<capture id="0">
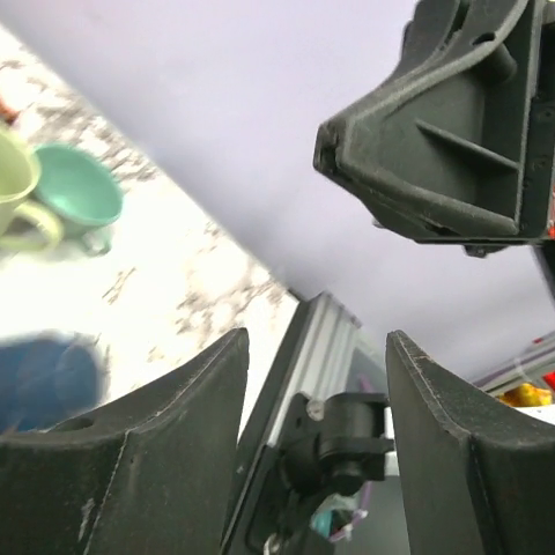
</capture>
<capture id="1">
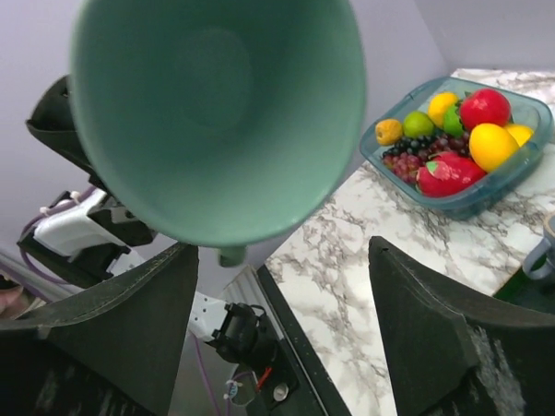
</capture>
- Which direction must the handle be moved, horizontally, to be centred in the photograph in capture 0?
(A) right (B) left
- A
